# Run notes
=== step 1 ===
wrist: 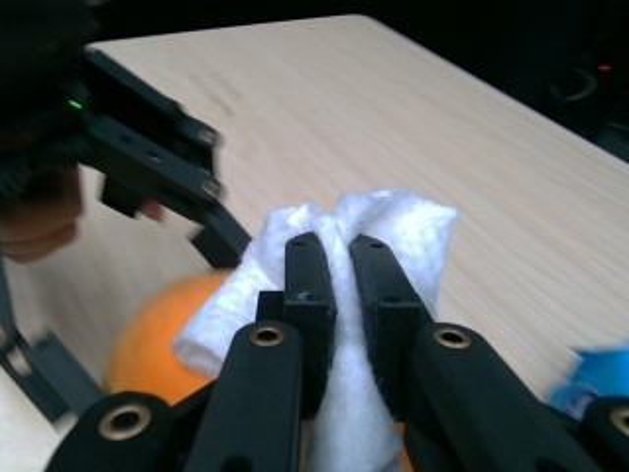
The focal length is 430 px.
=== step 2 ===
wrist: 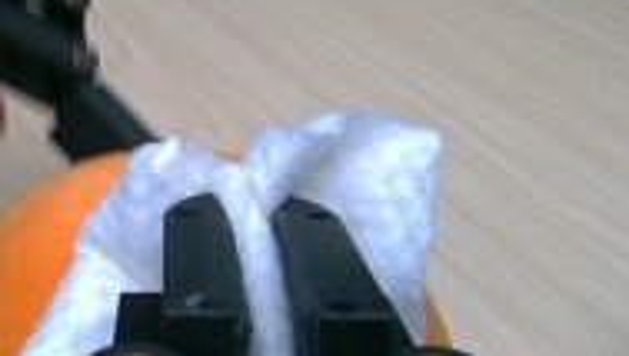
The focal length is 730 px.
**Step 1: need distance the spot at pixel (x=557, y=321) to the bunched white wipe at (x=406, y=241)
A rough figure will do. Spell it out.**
Two hundred thirty millimetres.

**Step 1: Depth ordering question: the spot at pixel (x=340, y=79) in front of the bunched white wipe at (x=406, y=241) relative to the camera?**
No.

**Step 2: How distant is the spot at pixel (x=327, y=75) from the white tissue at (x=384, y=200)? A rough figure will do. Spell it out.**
Two hundred ninety-three millimetres.

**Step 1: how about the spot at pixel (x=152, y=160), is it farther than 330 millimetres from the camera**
No.

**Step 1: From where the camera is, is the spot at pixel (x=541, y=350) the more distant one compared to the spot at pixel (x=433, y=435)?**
Yes.

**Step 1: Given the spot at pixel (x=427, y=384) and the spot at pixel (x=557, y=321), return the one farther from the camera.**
The spot at pixel (x=557, y=321).

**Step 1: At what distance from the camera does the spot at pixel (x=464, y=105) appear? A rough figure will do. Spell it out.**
Five hundred two millimetres.

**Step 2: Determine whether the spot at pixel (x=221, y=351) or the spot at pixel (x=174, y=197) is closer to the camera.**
The spot at pixel (x=221, y=351).

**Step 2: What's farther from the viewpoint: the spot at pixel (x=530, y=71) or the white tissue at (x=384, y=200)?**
The spot at pixel (x=530, y=71).

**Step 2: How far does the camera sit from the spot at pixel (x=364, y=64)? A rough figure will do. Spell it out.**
Four hundred sixteen millimetres.

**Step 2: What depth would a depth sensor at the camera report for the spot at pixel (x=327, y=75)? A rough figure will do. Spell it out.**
Four hundred three millimetres.

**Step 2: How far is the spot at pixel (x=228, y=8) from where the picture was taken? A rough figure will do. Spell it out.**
Four hundred forty-two millimetres.

